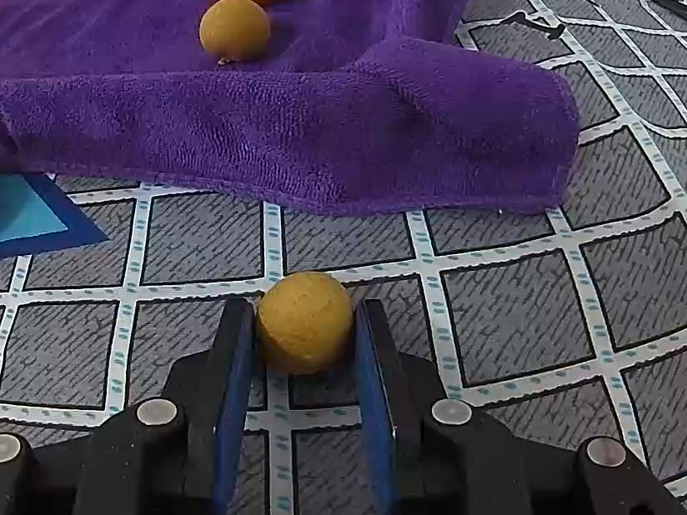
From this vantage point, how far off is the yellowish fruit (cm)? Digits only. 10.6
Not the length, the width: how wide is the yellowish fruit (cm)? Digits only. 2.1
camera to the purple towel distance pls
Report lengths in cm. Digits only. 15.0
